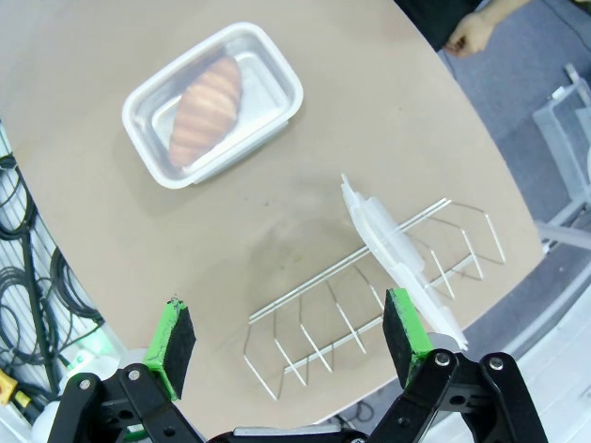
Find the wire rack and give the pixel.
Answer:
[371,305]

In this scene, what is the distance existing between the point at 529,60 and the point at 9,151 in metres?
1.967

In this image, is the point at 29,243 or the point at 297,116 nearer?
the point at 297,116

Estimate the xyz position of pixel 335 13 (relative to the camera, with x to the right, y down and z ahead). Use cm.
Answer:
(5.4, -27.9, 39.7)

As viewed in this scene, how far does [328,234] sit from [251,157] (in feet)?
0.442

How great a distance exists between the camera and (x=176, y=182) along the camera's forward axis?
13.89 inches

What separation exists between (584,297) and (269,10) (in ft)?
6.138

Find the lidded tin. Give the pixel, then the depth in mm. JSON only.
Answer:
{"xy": [212, 103], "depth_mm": 366}

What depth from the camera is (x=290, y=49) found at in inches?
15.84

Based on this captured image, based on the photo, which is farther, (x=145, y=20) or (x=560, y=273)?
(x=560, y=273)

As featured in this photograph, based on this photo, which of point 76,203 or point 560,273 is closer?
point 76,203

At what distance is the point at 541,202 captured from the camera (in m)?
1.304

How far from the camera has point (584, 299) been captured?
1.253 metres

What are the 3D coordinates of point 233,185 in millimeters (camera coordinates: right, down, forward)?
(-77, -45, 418)

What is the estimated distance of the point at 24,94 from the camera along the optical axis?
40.2 cm

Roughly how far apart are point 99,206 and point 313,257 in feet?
0.988

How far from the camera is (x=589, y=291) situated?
1.269 meters

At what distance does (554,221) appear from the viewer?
1.316m

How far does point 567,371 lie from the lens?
3.352 ft
